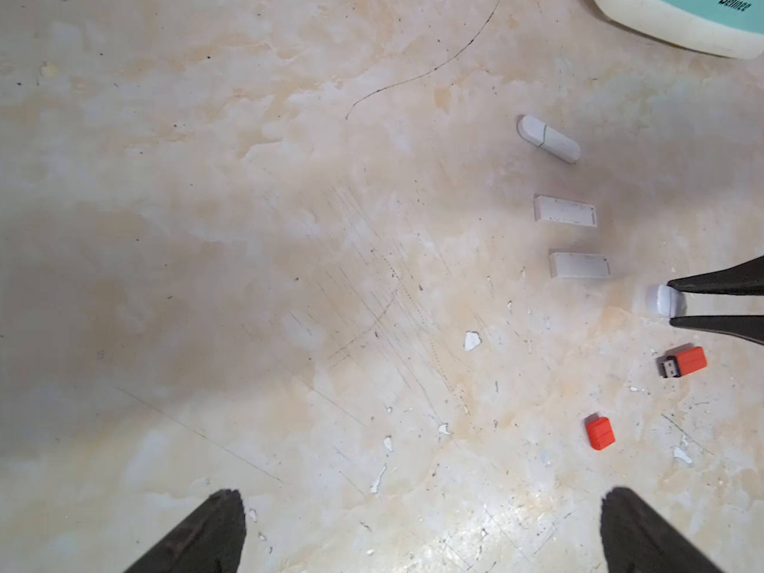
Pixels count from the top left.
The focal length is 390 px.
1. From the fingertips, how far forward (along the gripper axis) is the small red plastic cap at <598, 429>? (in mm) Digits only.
143
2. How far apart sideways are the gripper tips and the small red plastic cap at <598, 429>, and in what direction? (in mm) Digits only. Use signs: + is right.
+127
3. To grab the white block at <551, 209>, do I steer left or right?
right
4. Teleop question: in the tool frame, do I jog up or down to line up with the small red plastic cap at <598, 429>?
down
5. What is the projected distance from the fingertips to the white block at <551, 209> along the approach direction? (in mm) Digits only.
233
